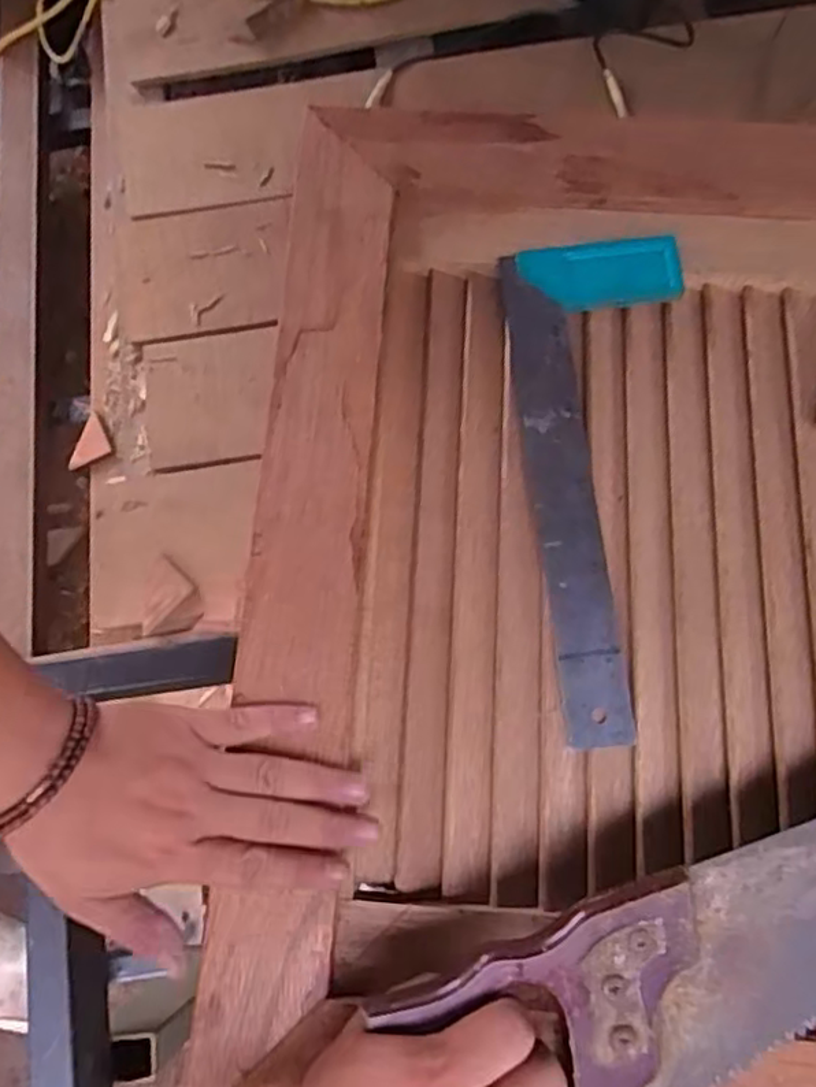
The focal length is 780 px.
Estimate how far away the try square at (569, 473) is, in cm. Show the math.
Endpoints: (569, 244), (633, 743)
Physical span ~ 29.3 cm
Apparent span = sqrt((633 - 569)**2 + (743 - 244)**2) = 503 px
Distance = focal length * physical span / apparent span = 780 * 29.3 / 503 = 45.4 cm
